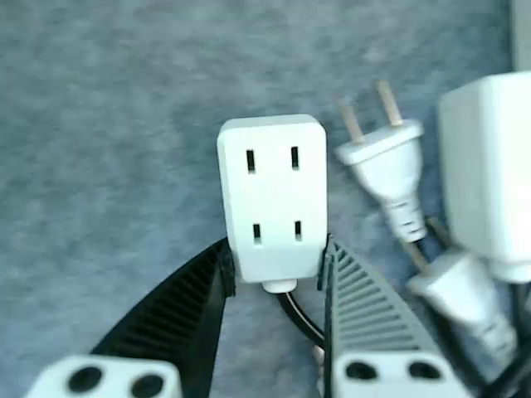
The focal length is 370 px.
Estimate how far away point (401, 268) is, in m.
0.144
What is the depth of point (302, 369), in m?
0.151
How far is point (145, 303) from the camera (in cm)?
9.8
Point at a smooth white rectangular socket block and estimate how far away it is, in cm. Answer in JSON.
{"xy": [273, 195], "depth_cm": 11.7}
